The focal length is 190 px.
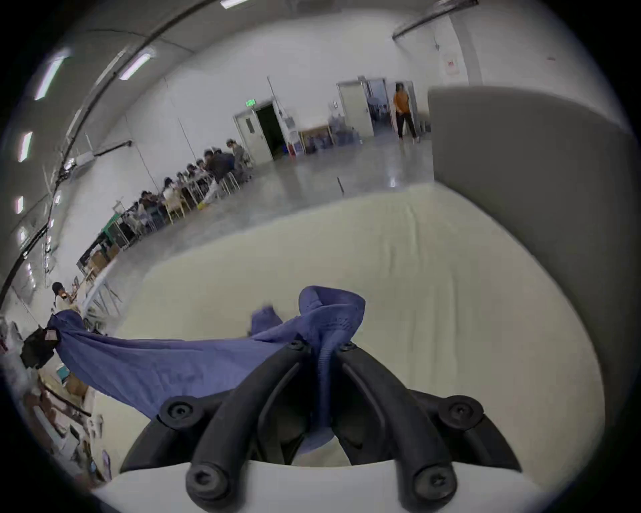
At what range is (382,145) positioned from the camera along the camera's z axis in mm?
4236

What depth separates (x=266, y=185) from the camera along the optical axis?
3661 mm

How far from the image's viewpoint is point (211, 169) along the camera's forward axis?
3630mm

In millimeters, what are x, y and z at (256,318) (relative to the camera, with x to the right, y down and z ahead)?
(-170, 166, 475)

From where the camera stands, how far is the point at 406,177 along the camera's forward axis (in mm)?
2197

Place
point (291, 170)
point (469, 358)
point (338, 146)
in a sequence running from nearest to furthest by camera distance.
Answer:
point (469, 358), point (291, 170), point (338, 146)

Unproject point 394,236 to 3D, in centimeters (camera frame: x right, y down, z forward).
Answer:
(25.1, -6.8, 61.0)

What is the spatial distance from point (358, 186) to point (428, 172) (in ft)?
3.443

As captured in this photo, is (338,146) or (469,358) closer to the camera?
(469,358)

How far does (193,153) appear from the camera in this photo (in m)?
5.328

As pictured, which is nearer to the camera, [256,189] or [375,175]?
[375,175]

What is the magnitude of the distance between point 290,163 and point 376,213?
5.017 metres

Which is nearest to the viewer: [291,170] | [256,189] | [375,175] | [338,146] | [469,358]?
[469,358]

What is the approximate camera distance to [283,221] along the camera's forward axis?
3.013 ft

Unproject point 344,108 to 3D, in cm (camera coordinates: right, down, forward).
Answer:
(80.4, -495.2, 505.4)

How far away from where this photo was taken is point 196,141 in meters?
5.095

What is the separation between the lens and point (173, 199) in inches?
151.85

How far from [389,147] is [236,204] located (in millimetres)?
3703

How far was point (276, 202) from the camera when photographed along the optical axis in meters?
2.643

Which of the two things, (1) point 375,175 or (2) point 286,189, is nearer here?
(1) point 375,175

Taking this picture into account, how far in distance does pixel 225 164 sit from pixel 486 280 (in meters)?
4.938

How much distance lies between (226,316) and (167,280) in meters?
0.643

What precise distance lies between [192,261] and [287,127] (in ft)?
19.872
